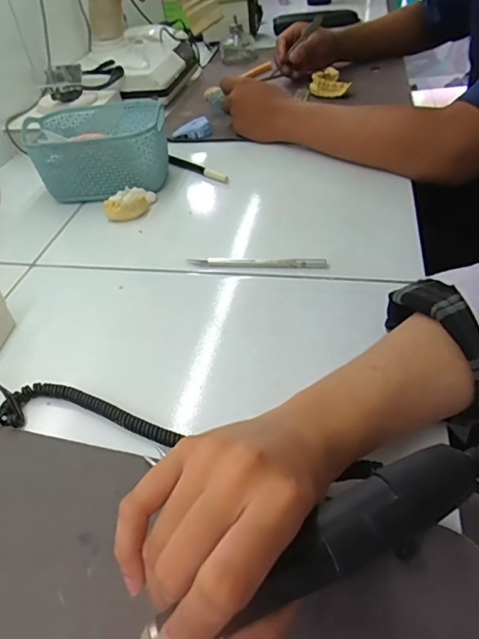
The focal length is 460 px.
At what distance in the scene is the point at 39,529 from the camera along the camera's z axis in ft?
0.937

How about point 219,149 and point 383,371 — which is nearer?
point 383,371

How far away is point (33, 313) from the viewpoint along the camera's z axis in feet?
1.461

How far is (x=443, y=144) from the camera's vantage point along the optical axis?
1.635 feet

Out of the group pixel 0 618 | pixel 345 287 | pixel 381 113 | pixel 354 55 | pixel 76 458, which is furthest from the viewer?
pixel 354 55

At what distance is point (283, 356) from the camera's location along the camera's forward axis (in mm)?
367

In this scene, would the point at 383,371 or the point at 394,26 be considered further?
the point at 394,26

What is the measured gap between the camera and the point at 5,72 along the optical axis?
0.712m

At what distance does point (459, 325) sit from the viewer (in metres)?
0.294

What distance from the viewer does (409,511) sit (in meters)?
0.193

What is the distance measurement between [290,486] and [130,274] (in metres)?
0.325

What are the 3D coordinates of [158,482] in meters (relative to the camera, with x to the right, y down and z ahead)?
(-0.036, 0.072, 0.208)

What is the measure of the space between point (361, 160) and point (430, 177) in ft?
0.274

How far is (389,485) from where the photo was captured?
19.8 centimetres

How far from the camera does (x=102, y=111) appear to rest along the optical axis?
23.69 inches

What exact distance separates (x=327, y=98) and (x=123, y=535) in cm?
73.7

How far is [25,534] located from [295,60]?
2.602 feet

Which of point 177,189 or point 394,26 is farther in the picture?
point 394,26

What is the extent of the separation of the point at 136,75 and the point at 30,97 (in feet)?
0.579

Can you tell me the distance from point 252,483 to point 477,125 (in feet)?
1.498

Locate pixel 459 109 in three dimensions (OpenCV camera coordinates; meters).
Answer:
(0.227, -0.216, 0.477)

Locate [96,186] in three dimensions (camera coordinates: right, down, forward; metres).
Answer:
(-0.176, -0.164, 0.562)

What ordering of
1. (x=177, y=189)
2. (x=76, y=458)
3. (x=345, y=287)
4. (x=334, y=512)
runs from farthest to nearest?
(x=177, y=189) > (x=345, y=287) > (x=76, y=458) > (x=334, y=512)
